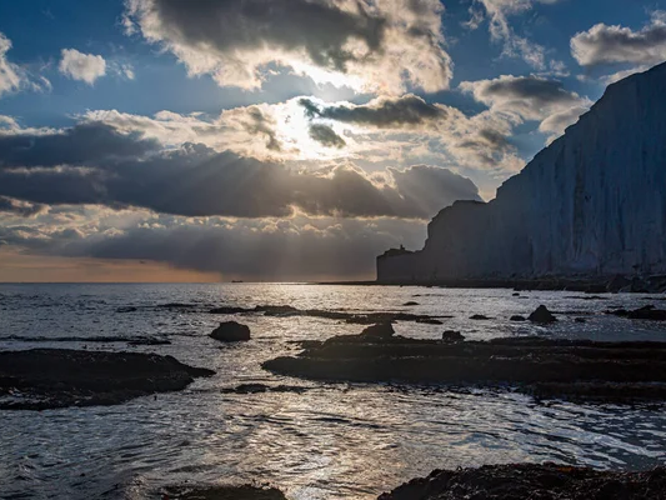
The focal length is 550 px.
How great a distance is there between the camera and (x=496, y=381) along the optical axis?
17837mm

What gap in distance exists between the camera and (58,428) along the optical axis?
39.1 feet

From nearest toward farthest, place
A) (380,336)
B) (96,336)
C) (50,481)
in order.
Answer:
(50,481)
(380,336)
(96,336)

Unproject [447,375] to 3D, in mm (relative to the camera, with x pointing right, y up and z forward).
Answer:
(3921, -4280, 18740)

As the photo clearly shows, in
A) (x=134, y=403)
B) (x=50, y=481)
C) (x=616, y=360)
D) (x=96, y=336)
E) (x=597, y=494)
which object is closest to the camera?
(x=597, y=494)

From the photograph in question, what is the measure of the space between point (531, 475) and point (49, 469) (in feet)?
25.0

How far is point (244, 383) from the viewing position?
1750cm

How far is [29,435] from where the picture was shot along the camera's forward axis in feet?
37.1

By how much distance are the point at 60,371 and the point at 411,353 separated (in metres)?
12.6

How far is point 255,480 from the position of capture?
27.9 feet

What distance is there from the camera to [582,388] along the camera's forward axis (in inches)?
626

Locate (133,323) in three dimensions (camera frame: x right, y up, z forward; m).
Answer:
(-16.82, -6.15, 46.80)

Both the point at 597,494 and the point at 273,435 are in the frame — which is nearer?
the point at 597,494

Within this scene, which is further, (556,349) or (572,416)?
(556,349)

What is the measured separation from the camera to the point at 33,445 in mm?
10573

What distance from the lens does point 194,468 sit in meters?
9.18

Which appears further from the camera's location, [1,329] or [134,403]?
[1,329]

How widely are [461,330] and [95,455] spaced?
3005 cm

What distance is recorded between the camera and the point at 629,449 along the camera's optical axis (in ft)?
33.0

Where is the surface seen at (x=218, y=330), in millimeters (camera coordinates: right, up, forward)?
(-6727, -4723, 32481)

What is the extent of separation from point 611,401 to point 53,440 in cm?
1339

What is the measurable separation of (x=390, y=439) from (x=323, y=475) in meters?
2.48

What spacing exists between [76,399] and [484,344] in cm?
1655
